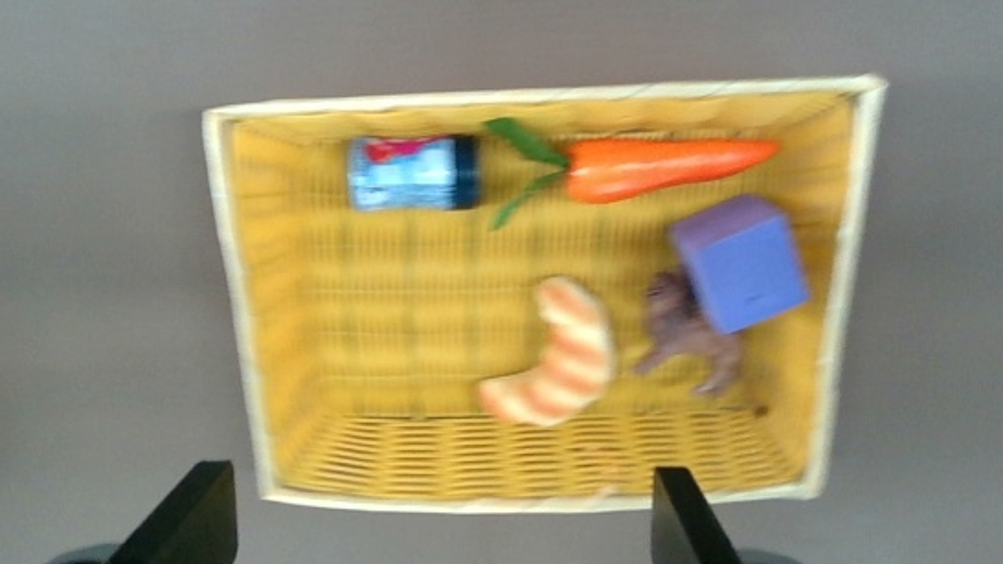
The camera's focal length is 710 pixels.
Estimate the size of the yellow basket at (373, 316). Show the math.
Actual size ≈ 38.7 cm
Edges: (236, 314), (849, 287)
Size in the image = √((849 − 236)² + (314 − 287)²) = 614 px
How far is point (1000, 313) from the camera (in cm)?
52.3
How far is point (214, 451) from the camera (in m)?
0.549
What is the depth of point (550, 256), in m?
0.501
